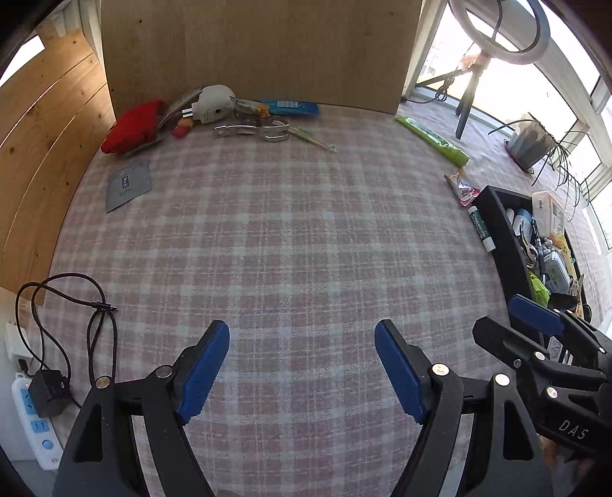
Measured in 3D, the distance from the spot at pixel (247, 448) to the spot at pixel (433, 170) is 42.1 centimetres.
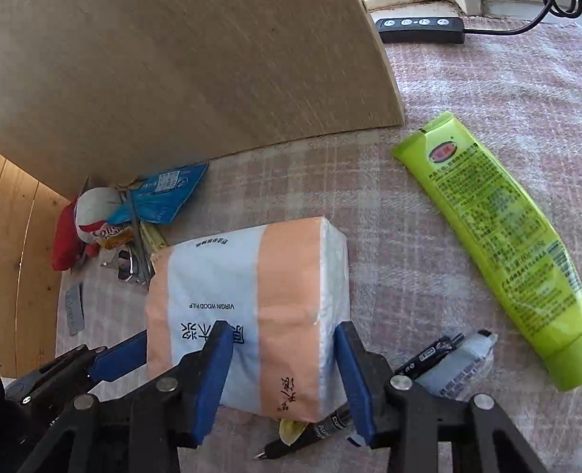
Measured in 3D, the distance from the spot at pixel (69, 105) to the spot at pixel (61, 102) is 1.1 centimetres.
